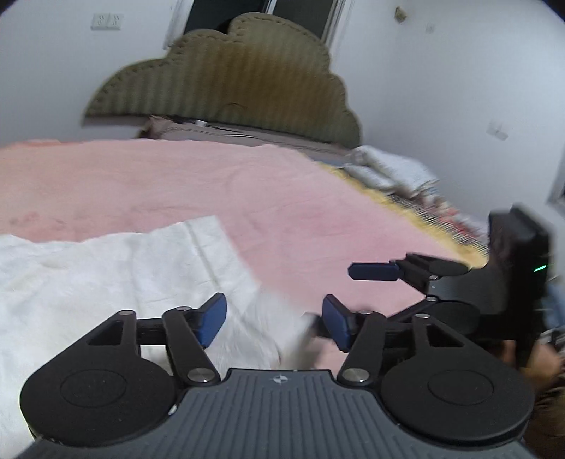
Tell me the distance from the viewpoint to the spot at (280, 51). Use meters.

1.375 m

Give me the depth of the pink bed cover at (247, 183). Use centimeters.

51.0 cm

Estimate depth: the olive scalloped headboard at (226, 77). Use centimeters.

131.4 cm

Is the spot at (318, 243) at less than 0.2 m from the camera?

No

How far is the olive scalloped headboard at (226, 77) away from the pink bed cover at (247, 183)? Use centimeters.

118.7 cm

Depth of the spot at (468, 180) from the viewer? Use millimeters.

1467 mm

